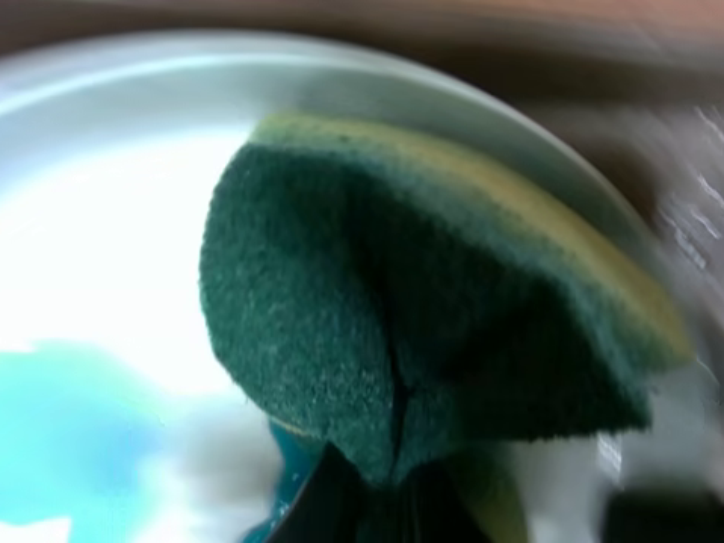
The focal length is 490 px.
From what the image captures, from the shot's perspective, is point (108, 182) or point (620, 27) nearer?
point (108, 182)

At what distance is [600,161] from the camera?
0.360 feet

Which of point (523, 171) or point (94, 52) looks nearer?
point (94, 52)

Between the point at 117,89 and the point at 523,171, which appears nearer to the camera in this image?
the point at 117,89

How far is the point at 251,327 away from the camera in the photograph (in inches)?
3.80

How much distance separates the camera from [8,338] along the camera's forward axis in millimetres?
86

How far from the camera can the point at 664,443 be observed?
0.132 meters

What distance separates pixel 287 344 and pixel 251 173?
0.033m

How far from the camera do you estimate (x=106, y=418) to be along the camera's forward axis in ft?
0.308

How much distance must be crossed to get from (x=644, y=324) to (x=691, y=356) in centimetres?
2.1

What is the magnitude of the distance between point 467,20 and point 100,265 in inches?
3.24

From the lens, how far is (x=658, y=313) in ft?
0.406

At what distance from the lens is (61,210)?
8.6 cm

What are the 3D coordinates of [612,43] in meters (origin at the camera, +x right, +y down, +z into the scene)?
(0.055, -0.050, 0.105)

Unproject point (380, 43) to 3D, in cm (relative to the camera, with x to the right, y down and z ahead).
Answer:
(0.3, -4.2, 9.1)

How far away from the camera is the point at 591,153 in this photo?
10.9 cm

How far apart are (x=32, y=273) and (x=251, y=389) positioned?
0.043 meters

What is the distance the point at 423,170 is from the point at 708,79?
0.078m

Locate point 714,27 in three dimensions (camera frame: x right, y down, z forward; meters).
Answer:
(0.085, -0.058, 0.113)

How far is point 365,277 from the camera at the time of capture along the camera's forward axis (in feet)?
0.317

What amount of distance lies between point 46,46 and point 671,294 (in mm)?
144
